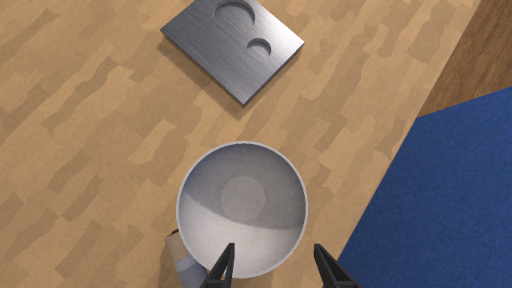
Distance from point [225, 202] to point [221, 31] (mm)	151mm
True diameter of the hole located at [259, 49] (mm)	23mm
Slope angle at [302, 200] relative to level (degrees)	82 degrees
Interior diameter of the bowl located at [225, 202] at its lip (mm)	80mm
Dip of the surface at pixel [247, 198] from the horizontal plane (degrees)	0 degrees
